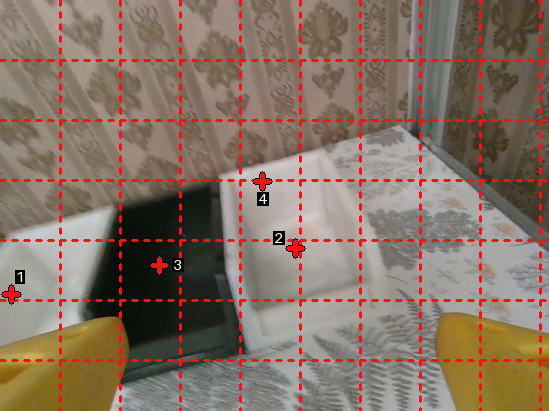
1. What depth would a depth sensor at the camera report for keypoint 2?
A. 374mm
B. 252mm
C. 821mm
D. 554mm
A
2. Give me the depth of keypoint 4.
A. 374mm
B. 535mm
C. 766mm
A
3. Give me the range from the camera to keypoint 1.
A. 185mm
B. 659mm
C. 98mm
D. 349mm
D
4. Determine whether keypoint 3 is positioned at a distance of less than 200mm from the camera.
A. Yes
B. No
B
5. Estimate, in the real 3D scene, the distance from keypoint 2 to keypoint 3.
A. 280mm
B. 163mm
B
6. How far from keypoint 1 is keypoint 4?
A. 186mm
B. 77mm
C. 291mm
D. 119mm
C
